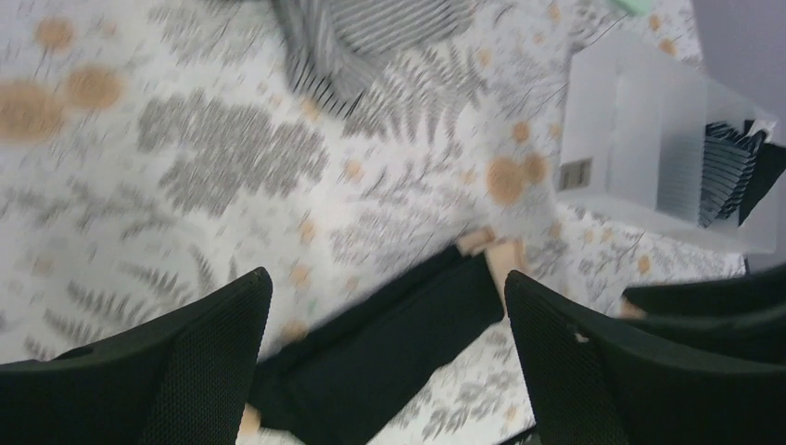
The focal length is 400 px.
Prompt: Toward which side of the frame must the barcode tag seen at (574,171) be moved to get to the black cloth seen at (342,379)? Say left or right.
Response: Left.

Prompt: As the frame is displayed, does the barcode tag seen at (574,171) sit down or up from the black cloth seen at (342,379)?
Response: Up.

Prompt: Does a forward move of 3cm leave the gripper's fingertips short of the black cloth seen at (342,379)?
Response: No.

